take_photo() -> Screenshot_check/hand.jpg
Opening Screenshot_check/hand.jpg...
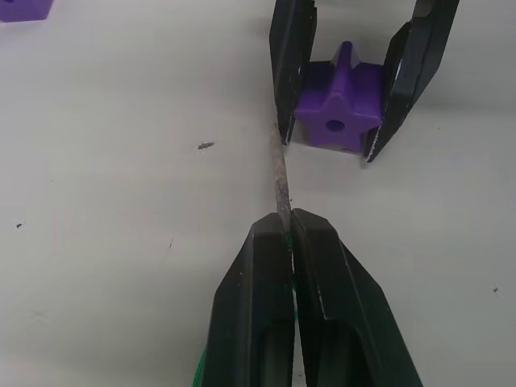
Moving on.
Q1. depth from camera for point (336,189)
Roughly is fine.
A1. roughly 13 centimeters

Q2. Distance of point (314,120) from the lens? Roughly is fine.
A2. roughly 12 centimeters

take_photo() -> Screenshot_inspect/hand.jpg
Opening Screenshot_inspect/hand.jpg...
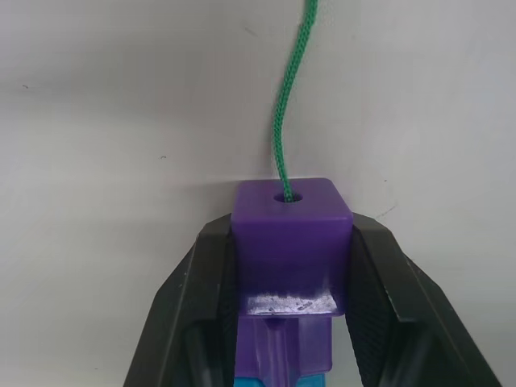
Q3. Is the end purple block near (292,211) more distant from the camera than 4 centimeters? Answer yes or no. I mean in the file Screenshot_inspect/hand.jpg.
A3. yes

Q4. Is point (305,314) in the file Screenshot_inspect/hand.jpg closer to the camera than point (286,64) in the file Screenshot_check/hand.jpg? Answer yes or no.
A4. yes

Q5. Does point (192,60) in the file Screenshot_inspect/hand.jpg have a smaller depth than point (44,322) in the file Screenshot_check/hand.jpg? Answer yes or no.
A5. yes

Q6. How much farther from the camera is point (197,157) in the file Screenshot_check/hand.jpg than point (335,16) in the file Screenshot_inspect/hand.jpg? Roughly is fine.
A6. 6 centimeters

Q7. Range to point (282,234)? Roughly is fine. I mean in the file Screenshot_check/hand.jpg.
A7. roughly 8 centimeters

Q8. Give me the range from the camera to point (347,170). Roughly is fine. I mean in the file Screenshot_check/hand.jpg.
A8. roughly 13 centimeters

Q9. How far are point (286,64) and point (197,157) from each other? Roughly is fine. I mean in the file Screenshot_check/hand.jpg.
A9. roughly 5 centimeters

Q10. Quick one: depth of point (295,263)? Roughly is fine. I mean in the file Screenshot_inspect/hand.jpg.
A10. roughly 8 centimeters

